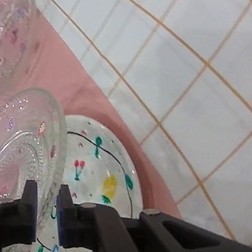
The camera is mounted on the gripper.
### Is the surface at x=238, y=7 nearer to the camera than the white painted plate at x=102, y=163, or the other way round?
surface at x=238, y=7

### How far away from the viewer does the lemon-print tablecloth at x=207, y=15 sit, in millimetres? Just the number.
163

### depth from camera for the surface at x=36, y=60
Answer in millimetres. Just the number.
280

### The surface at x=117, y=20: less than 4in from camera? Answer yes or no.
No.

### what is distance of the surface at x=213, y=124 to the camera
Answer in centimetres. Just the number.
15.8

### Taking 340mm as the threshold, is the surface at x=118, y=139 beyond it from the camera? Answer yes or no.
No.

